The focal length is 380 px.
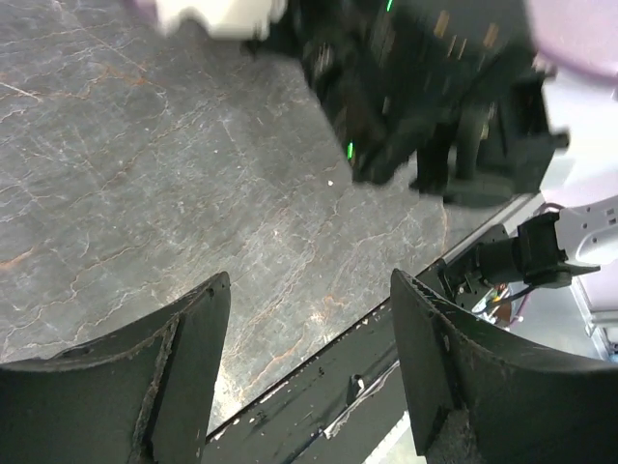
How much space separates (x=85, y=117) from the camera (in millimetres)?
301

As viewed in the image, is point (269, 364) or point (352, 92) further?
point (269, 364)

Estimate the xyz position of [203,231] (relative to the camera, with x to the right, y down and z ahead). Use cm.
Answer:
(-9.9, -0.1, 33.7)

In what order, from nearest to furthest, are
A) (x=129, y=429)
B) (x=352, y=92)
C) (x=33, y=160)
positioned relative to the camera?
1. (x=129, y=429)
2. (x=352, y=92)
3. (x=33, y=160)

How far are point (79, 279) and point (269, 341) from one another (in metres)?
0.165

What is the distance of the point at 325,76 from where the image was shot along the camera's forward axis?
23.1cm

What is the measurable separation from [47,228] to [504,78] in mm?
307

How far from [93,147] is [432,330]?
0.998 feet

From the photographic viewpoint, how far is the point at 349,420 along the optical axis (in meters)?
0.373

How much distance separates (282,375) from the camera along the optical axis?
35.0 centimetres

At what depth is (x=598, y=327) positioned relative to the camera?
0.765 metres

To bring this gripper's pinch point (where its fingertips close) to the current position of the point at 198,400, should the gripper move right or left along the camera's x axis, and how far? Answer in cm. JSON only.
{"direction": "left", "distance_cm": 3.1}

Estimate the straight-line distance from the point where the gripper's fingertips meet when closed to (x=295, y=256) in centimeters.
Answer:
23.9

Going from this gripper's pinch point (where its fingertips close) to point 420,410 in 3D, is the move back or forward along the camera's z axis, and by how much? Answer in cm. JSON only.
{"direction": "back", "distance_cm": 4.1}

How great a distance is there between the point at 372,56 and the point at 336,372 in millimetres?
298

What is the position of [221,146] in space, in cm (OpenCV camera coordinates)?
(-9.0, -8.4, 36.6)

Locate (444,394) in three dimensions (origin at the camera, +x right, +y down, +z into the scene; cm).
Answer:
(3.0, 3.8, 8.8)

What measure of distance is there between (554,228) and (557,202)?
369mm

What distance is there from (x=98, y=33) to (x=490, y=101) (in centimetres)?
32.1

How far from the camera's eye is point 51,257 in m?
0.267

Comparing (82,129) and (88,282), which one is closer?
(88,282)

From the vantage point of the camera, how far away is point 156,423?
79 mm

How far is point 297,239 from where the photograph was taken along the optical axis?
394 millimetres

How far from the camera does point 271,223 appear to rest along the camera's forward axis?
380 mm

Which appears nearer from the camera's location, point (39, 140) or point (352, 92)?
point (352, 92)

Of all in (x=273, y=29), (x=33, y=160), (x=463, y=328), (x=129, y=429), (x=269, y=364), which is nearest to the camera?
(x=129, y=429)

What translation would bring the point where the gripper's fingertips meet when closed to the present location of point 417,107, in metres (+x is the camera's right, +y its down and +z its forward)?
(0.055, -0.084, 0.044)
